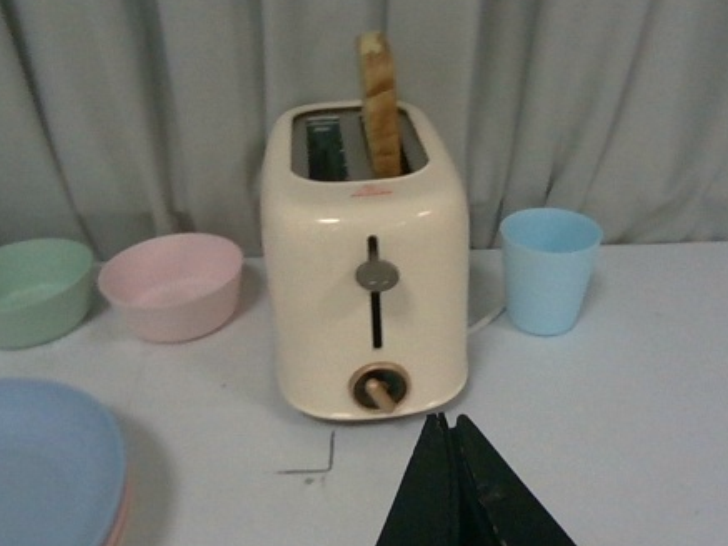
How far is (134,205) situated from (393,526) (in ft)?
1.885

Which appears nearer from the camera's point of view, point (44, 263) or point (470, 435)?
point (470, 435)

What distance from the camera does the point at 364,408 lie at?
430 millimetres

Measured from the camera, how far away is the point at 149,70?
532 millimetres

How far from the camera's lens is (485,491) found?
0.257 feet

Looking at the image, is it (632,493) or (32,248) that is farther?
(32,248)

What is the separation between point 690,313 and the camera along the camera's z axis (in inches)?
22.06

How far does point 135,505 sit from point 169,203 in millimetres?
289

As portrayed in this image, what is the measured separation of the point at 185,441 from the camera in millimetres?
444

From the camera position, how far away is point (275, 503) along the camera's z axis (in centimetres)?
39.5

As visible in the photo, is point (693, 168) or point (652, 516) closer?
point (652, 516)

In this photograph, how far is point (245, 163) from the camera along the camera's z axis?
0.578m

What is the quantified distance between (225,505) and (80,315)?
0.836 feet

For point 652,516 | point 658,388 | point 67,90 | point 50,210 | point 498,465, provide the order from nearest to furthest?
point 498,465
point 652,516
point 658,388
point 67,90
point 50,210

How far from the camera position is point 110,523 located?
0.341 metres

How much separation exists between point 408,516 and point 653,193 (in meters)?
0.618

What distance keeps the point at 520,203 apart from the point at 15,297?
46.9cm

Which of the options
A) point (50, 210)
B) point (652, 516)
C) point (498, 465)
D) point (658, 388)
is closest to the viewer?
point (498, 465)

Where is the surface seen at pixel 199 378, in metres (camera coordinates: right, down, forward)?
(-0.125, 0.081, 0.504)

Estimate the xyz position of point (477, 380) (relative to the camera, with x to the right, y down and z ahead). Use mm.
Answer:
(84, 80, 493)

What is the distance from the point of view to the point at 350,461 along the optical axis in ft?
1.381

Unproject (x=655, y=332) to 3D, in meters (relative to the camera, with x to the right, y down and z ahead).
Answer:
(0.238, 0.048, 0.539)

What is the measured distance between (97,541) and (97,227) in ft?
1.157
